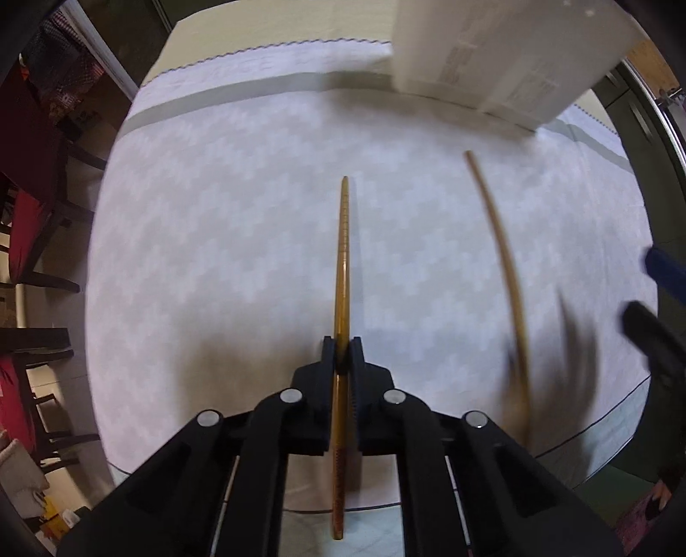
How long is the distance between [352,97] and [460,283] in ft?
0.43

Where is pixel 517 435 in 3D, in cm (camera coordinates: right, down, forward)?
(11.3, 9.9, 11.8)

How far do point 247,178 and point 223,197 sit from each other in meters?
0.02

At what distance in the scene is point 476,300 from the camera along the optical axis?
127 mm

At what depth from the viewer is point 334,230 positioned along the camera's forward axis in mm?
128

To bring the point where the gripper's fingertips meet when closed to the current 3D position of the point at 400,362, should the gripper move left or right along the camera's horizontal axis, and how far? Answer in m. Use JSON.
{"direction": "right", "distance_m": 0.029}

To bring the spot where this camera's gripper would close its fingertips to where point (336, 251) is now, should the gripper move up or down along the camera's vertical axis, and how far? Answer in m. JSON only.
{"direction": "up", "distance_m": 0.049}

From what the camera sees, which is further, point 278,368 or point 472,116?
point 472,116

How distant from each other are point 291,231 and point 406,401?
0.305 feet

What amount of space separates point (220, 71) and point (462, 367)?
10.37 inches

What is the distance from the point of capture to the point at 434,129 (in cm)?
13.8

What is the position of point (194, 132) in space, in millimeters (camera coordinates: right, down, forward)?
(-96, -98, 133)

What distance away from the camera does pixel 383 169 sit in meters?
0.13

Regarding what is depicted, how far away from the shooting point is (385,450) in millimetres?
62

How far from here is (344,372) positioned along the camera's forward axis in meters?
0.12

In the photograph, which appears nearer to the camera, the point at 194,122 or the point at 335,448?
the point at 335,448

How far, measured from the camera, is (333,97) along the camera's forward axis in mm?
139

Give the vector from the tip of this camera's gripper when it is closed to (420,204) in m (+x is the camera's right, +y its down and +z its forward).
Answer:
(0.042, -0.076, 0.001)

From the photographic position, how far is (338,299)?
0.12 metres

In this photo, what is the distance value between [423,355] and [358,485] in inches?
3.22

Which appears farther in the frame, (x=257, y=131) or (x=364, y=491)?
(x=257, y=131)

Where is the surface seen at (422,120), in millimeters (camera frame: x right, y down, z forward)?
(51, -102, 139)

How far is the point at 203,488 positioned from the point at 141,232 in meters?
0.14

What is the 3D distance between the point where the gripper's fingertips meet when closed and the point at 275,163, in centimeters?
10.5

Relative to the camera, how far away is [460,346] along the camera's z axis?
0.12 m
